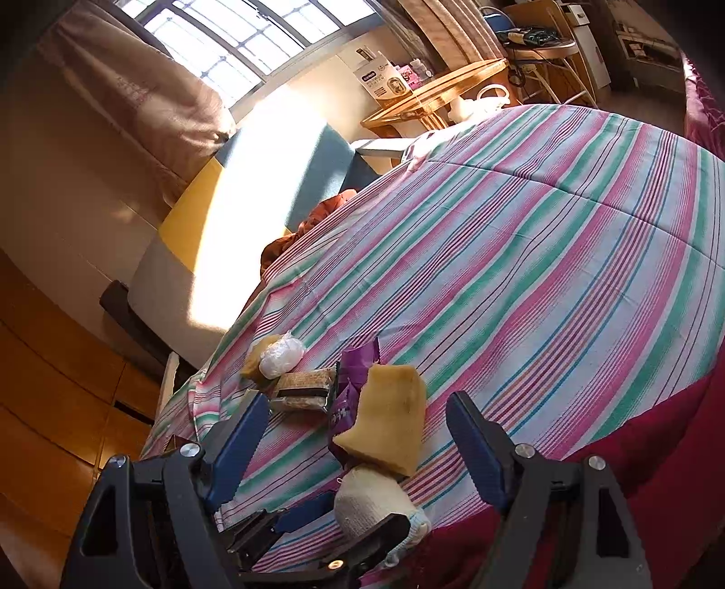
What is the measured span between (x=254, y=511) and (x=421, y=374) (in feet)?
0.834

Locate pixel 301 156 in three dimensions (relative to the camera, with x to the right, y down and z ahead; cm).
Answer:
(-19.4, -56.0, 85.1)

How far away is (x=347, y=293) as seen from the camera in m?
0.389

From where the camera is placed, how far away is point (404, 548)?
0.131 metres

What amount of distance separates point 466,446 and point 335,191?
0.974m

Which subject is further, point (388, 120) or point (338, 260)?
point (388, 120)

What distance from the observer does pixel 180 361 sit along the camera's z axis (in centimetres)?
109.2

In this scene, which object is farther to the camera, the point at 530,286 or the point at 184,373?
the point at 184,373

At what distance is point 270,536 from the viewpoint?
0.145 m

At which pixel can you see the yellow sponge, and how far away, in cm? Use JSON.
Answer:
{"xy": [385, 417], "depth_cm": 18.4}

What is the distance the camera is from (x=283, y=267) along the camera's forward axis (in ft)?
1.717

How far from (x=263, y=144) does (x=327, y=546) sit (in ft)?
3.546

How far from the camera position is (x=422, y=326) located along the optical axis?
27.4cm

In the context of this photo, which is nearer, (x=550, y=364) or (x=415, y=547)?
(x=415, y=547)

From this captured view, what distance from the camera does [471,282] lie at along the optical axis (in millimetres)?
261

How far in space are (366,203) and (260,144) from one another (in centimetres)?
60.1

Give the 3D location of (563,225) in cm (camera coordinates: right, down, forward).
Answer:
(21.0, -9.2, 21.4)

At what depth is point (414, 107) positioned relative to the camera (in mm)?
685
